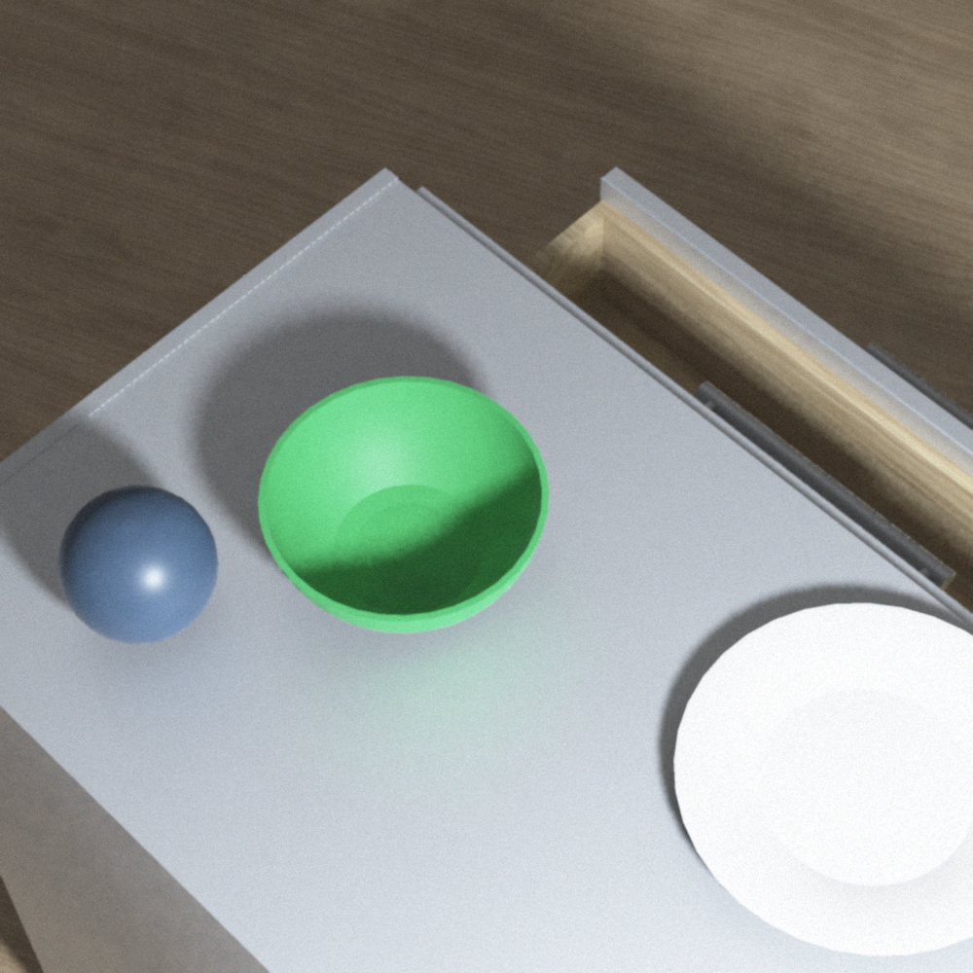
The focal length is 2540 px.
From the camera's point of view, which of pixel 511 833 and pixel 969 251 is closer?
pixel 511 833

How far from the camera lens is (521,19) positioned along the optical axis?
201.8 cm

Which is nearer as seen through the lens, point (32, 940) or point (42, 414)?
point (32, 940)

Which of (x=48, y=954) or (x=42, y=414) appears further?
(x=42, y=414)

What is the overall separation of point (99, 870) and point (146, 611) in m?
0.163

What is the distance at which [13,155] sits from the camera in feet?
6.410

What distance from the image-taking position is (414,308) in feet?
3.917

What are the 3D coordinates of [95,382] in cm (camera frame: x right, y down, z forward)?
(-28.2, -7.5, 183.6)

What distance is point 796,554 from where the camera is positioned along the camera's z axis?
1.117 meters

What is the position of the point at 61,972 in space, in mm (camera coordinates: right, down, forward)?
(-242, 277, 1451)

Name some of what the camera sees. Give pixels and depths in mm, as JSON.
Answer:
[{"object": "ball", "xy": [137, 564], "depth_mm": 1048}, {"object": "plate", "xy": [839, 776], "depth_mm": 1053}]

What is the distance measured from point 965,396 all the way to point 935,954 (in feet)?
2.797

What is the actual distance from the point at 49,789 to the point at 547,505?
0.257m

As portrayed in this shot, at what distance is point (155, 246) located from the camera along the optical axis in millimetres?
1903

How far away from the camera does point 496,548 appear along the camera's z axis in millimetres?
1110

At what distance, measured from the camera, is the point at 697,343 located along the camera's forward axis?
1.406 m

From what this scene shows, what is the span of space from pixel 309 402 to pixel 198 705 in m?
0.162

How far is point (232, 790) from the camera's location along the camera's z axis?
3.479ft
